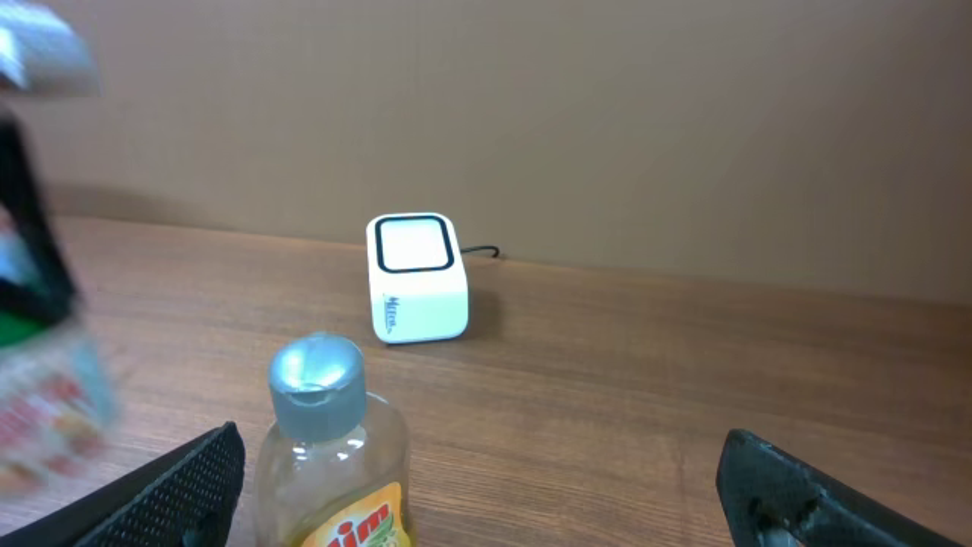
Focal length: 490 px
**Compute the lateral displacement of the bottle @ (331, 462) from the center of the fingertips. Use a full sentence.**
With respect to the gripper tips, the lateral displacement of the bottle @ (331, 462) is 2 inches left.

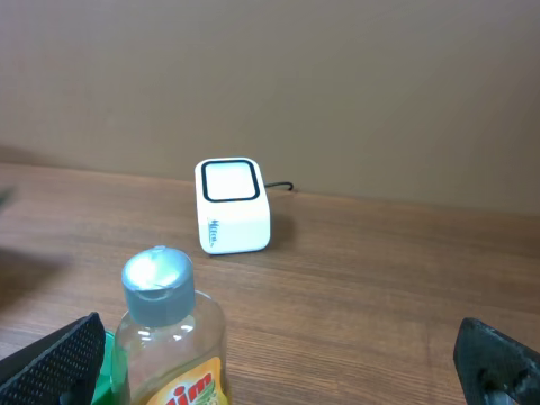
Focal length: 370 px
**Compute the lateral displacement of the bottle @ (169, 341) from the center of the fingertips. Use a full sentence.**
With respect to the gripper tips, the lateral displacement of the bottle @ (169, 341) is 2 inches left.

